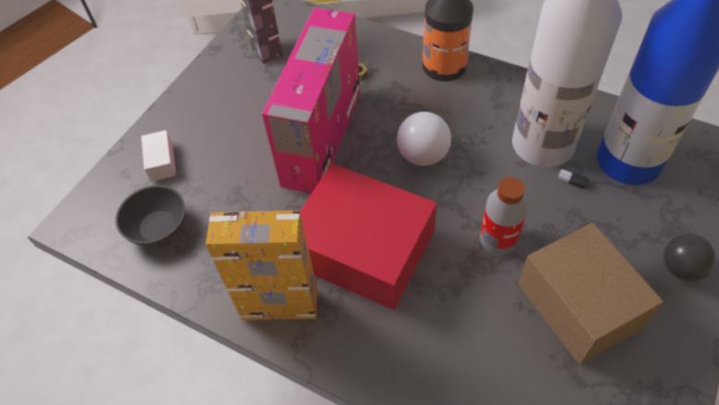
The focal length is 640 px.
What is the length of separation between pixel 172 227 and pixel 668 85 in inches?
25.07

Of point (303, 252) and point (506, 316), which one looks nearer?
point (303, 252)

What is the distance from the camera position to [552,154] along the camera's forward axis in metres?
0.865

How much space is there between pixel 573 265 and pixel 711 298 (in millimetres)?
191

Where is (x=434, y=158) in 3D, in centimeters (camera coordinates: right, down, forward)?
(10.1, -6.0, 85.9)

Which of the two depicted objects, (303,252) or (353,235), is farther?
(353,235)

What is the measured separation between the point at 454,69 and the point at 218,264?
1.651ft

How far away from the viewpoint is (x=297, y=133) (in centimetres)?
77.7

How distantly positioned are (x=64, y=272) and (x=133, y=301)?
206 mm

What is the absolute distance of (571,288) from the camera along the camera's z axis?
705mm

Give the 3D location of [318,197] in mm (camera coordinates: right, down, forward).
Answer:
(-52, -6, 794)

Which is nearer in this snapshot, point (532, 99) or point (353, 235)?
point (353, 235)

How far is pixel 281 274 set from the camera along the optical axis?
2.236 ft

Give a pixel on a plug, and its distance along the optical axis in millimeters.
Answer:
(573, 179), 860 millimeters

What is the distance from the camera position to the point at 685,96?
0.724 meters

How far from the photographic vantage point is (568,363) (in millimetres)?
730

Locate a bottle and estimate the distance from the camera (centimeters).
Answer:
(447, 30), 90.8 centimeters

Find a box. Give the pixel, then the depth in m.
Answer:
(264, 263), 0.662 m

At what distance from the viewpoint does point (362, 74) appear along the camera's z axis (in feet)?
3.248

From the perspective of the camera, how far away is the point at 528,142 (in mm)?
866
